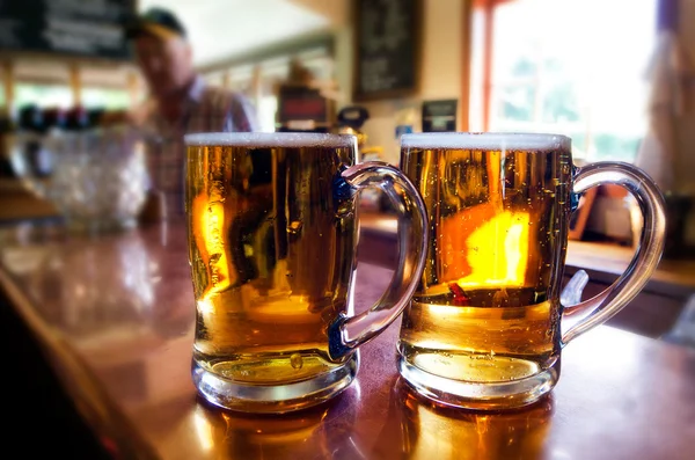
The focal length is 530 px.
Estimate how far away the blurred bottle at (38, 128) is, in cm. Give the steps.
Edge pixels: (36, 105), (36, 176)
Actual span ≈ 18.0 cm
Apparent span = 176 - 105 = 71 px
Depth = focal length * actual span / apparent span = 530 * 18.0 / 71 = 134.4 cm
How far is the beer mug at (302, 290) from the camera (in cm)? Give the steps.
Edge pixels: (306, 132), (306, 408)
Actual span ≈ 18.4 cm
Apparent span = 408 - 132 = 276 px
Depth = focal length * actual span / apparent span = 530 * 18.4 / 276 = 35.3 cm
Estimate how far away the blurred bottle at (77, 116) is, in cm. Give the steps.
Edge pixels: (65, 118), (90, 118)
Actual span ≈ 11.4 cm
Apparent span = 90 - 65 = 25 px
Depth = focal length * actual span / apparent span = 530 * 11.4 / 25 = 241.7 cm
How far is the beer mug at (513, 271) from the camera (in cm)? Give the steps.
Edge pixels: (520, 132), (520, 408)
Actual span ≈ 18.7 cm
Apparent span = 408 - 132 = 276 px
Depth = focal length * actual span / apparent span = 530 * 18.7 / 276 = 35.9 cm
